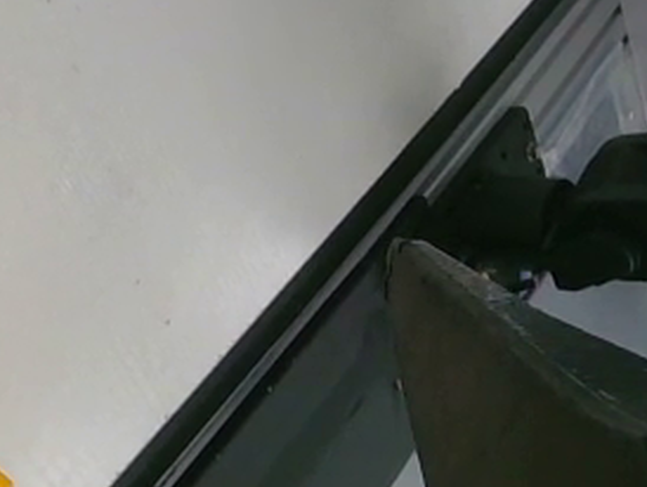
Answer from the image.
What's the distance from my viewpoint to point (154, 43)? Roughly is fine.

0.43 m

the depth at point (147, 426)? Roughly is fine.

0.45 m

What is the depth value of point (225, 140)? Roughly is fine.

0.47 m

